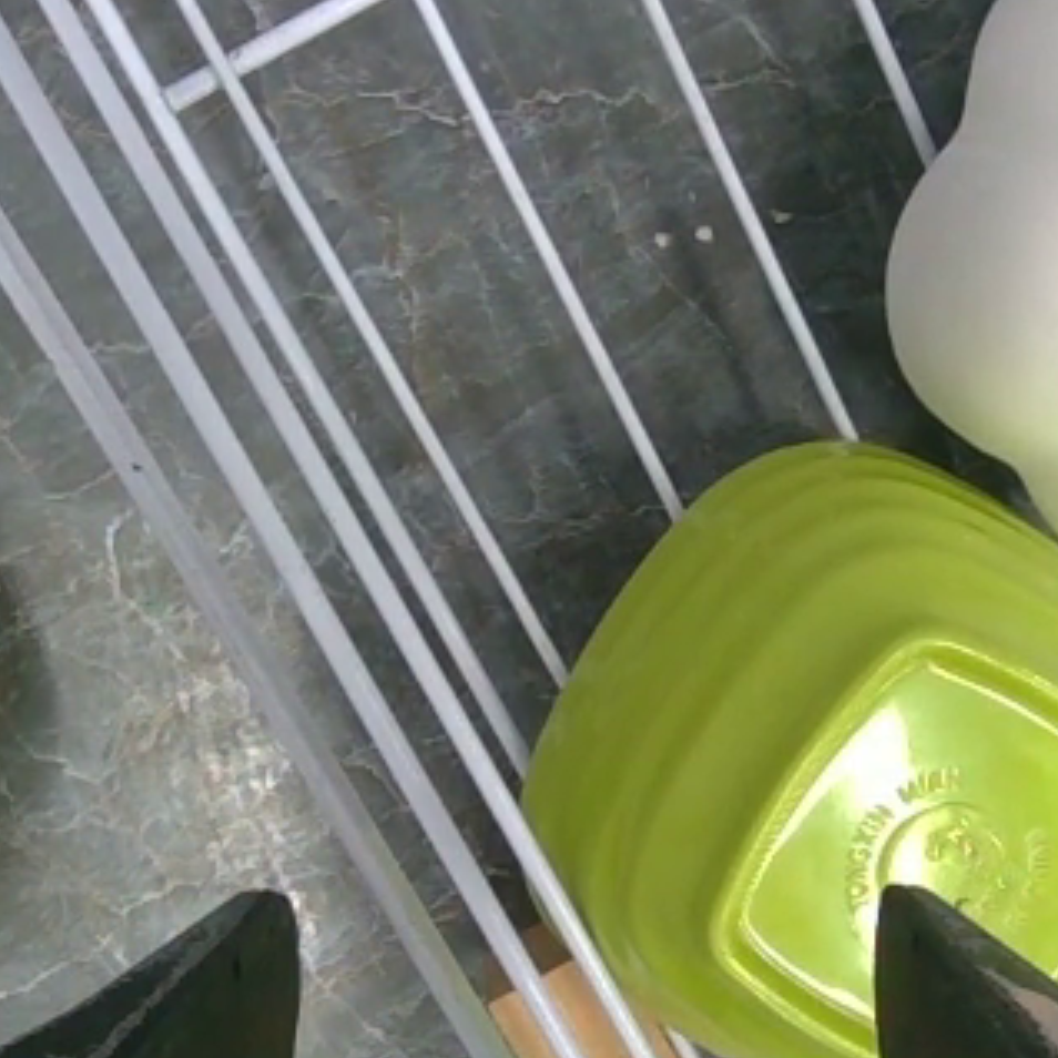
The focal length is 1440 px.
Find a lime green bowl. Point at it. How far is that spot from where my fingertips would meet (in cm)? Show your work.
Where the fingertips would meet: pixel (579, 920), depth ≈ 14.9 cm
Lime green bowl: pixel (873, 703), depth ≈ 19.1 cm
Ahead = object depth − fingertip depth = 19.1 − 14.9 = 4.2 cm
Right of the fingertips ≈ 3.8 cm
Down from the fingertips ≈ -2.3 cm
Straight-line distance = √(ahead² + right² + down²) = √(4.2² + 3.8² + (-2.3)²) = 6.1 cm
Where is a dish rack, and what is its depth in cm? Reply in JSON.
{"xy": [187, 267], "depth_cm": 23.9}
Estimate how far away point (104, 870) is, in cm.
26.0
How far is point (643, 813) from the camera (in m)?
0.21
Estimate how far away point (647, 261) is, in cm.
24.7
